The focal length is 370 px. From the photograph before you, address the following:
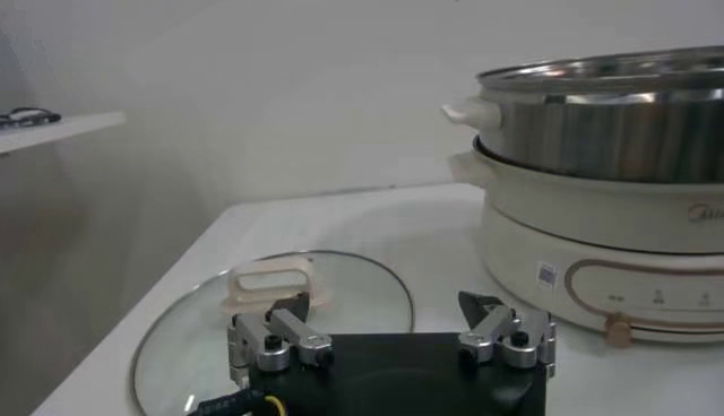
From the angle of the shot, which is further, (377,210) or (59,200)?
(59,200)

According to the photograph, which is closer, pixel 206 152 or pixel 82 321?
pixel 206 152

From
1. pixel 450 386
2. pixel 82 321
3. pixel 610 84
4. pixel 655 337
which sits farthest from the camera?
pixel 82 321

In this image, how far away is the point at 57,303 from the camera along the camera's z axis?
868 mm

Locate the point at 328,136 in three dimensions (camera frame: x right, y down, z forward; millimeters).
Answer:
(-71, -144, 711)

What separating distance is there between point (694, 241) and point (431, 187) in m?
0.486

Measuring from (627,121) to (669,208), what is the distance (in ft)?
0.228

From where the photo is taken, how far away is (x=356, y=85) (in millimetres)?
674

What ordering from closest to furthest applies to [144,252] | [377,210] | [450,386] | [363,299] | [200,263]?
[450,386] < [363,299] < [200,263] < [377,210] < [144,252]

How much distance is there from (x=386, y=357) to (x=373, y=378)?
0.014 m

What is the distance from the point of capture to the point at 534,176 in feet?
1.008

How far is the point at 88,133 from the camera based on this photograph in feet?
2.333

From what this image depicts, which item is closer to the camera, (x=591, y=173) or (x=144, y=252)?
(x=591, y=173)

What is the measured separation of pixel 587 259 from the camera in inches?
11.78

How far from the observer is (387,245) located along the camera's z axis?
53.2cm

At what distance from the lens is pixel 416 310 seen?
1.295 ft

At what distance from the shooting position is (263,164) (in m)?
0.734

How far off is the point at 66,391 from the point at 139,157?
0.508 meters

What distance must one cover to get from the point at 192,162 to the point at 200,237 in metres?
0.193

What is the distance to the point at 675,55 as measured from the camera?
42.4 centimetres

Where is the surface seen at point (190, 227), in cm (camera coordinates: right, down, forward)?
(-37.3, 3.4, 78.9)

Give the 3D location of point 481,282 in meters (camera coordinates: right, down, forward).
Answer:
(0.133, 0.081, 0.427)

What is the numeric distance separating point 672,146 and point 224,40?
2.155 feet
